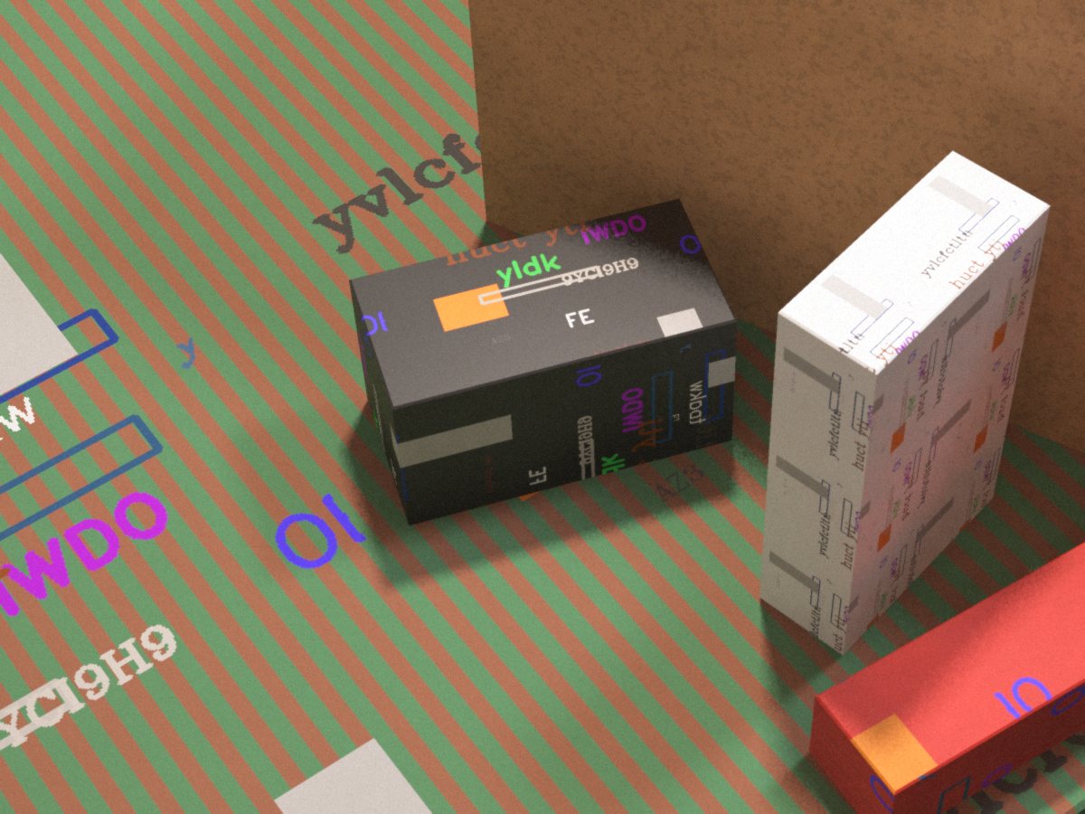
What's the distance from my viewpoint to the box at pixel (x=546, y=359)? approx. 0.812 metres
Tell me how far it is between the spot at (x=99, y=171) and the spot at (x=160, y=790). approx. 0.301 metres
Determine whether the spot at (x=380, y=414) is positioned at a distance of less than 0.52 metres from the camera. no
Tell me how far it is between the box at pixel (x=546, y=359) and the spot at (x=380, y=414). approx. 0.077 metres
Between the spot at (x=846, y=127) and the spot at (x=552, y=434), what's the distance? approx. 0.152 metres
